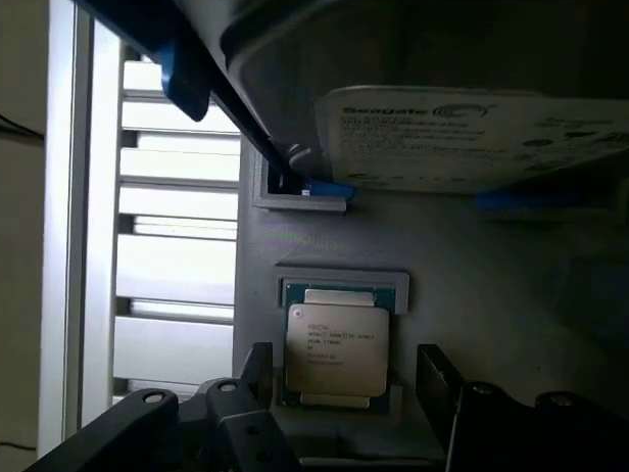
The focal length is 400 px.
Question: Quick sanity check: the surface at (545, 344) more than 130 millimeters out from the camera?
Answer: yes

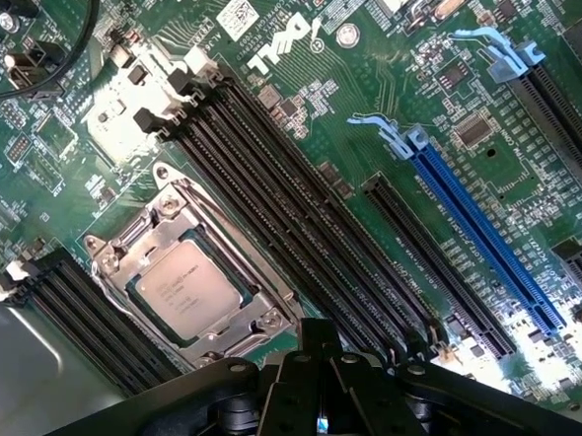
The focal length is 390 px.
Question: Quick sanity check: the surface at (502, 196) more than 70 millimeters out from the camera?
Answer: yes

